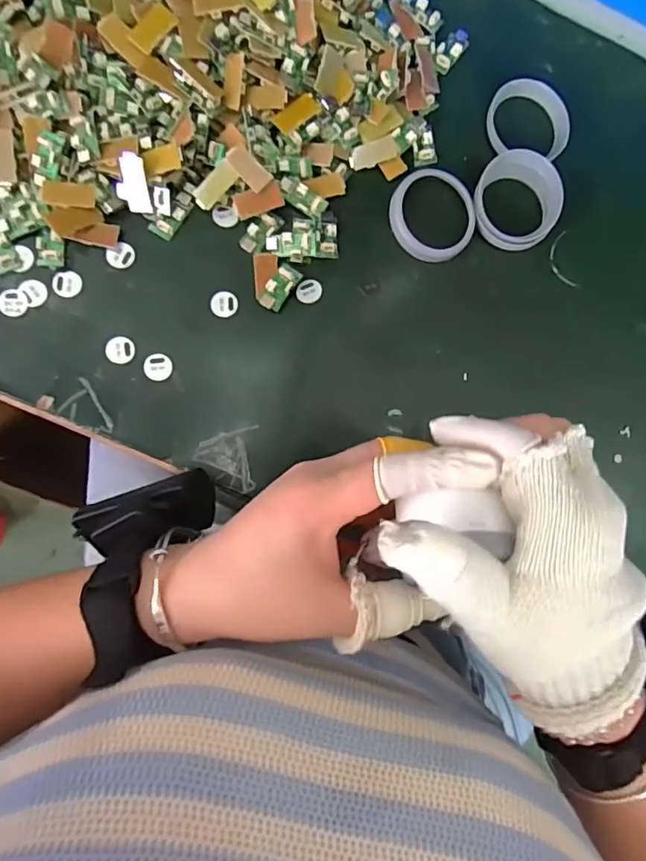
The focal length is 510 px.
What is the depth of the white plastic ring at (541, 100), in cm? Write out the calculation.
Edges: (486, 119), (570, 119)
Real size ≈ 5.9 cm
Apparent size = 570 - 486 = 84 px
Depth = focal length × real size / apparent size = 510 × 5.9 / 84 = 35.8 cm
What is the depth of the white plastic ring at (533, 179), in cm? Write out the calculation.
Edges: (518, 148), (518, 251)
Real size ≈ 7.1 cm
Apparent size = 251 - 148 = 103 px
Depth = focal length × real size / apparent size = 510 × 7.1 / 103 = 35.2 cm
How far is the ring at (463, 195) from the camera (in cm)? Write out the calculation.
Edges: (432, 167), (432, 263)
Real size ≈ 6.4 cm
Apparent size = 263 - 167 = 96 px
Depth = focal length × real size / apparent size = 510 × 6.4 / 96 = 34.0 cm
